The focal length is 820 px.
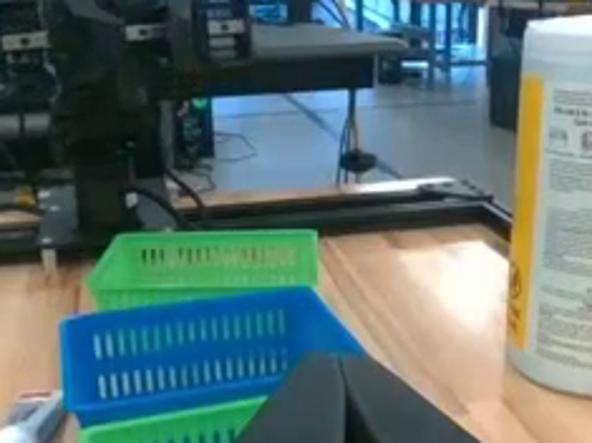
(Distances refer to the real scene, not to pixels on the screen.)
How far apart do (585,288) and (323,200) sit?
415 millimetres

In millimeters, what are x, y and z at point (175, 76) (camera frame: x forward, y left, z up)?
(605, 90, 106)

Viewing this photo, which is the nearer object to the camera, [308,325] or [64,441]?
[64,441]

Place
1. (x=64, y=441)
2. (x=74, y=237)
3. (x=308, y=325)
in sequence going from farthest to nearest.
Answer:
(x=74, y=237) → (x=308, y=325) → (x=64, y=441)

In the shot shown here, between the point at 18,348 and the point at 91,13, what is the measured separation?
9.27 inches

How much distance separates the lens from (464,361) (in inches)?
21.15

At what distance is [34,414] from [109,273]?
0.14 meters

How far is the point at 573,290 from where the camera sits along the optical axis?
0.47 meters

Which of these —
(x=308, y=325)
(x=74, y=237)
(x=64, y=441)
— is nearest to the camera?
(x=64, y=441)

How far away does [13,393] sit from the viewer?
503 mm

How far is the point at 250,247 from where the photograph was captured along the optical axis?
0.63 meters

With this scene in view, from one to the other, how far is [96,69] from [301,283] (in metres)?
0.21

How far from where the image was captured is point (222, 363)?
500 millimetres

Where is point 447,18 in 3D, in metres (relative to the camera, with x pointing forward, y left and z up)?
(4.659, -0.844, 1.136)

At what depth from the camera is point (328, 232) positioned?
2.627 ft

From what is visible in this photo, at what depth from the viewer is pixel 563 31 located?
446 mm

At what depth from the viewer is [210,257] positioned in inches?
24.80

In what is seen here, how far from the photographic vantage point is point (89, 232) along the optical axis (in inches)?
29.39

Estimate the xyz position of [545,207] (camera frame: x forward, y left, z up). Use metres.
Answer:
(0.471, -0.142, 0.008)

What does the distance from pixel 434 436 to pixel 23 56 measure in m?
0.55

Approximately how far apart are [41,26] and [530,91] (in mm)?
326
